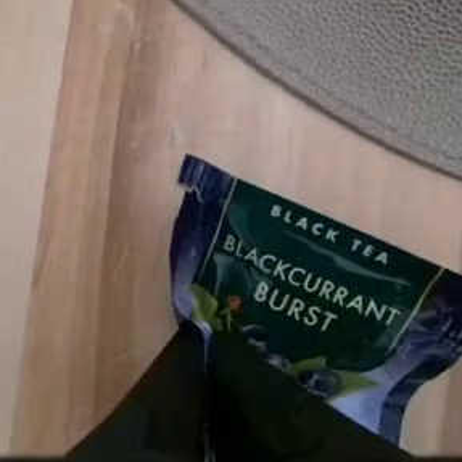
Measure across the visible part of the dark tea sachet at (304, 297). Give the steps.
Real size ≈ 6.1 cm
Opposite edges: (174, 232), (446, 368)
Size in the image = sqrt((446 - 174)^2 + (368 - 232)^2) = 304 px
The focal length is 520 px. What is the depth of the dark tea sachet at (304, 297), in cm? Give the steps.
Distance from the camera = focal length * real size / size in the image = 520 * 6.1 / 304 = 10.4 cm
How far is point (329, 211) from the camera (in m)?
0.113
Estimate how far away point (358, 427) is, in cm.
6.5
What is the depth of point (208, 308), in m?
0.107
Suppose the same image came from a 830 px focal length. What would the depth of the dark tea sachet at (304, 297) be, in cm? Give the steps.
Distance from the camera = focal length * real size / size in the image = 830 * 6.1 / 304 = 16.7 cm
